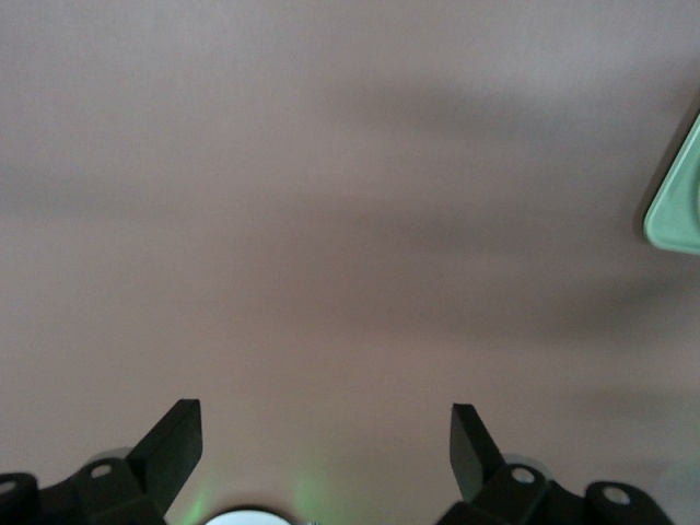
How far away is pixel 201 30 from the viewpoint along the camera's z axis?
0.33 metres

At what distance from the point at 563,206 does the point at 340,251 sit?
231mm

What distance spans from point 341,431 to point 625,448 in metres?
0.41

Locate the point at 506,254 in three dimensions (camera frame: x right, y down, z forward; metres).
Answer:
(0.162, -0.014, 0.448)

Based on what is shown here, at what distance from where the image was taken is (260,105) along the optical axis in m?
0.36

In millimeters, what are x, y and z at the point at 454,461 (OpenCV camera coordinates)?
(35, 67, 146)

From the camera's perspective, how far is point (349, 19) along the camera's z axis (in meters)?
0.34

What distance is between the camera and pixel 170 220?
403 mm

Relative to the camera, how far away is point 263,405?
0.52m

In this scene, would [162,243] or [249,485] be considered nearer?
[162,243]

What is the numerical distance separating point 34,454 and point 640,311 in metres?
0.76

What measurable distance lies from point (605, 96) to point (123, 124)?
429 millimetres

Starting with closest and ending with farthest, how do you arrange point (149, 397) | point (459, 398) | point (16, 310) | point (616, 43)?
point (616, 43) < point (16, 310) < point (149, 397) < point (459, 398)

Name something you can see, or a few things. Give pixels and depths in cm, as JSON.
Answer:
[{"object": "tray", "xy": [677, 209], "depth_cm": 43.7}]

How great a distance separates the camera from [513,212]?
42.7 cm

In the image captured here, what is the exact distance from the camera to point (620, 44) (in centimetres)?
36.4

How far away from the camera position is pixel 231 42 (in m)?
0.34

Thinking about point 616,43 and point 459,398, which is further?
point 459,398
